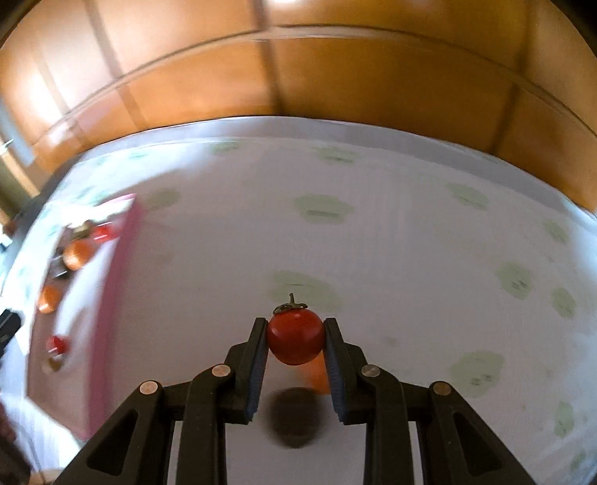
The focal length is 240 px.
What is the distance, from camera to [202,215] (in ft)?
0.87

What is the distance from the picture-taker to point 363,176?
276 mm

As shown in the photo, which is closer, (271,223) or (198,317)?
(198,317)

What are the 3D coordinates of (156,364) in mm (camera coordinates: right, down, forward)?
(-130, 109, 173)

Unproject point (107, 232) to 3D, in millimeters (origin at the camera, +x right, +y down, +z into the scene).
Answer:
(-253, -19, 248)

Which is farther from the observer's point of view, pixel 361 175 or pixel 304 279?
pixel 361 175

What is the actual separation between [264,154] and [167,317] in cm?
23.7

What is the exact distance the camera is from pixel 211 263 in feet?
0.75

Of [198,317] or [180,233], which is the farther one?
[180,233]

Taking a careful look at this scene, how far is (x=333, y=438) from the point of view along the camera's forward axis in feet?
0.44

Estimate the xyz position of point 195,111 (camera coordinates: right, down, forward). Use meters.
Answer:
(-0.213, -0.279, 0.420)

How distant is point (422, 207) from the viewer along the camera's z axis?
0.799 feet

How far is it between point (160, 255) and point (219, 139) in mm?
220

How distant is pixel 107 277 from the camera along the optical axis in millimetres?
200

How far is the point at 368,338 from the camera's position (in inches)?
6.99

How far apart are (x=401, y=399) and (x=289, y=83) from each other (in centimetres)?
42.2

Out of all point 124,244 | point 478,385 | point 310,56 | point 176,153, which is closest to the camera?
point 478,385

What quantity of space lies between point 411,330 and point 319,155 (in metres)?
0.23

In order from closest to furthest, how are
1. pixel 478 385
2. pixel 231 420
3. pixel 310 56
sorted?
pixel 231 420, pixel 478 385, pixel 310 56

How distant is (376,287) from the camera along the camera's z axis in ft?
0.66

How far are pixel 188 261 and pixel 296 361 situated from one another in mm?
173

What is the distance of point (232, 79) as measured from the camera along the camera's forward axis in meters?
0.35

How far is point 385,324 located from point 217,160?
29.9cm
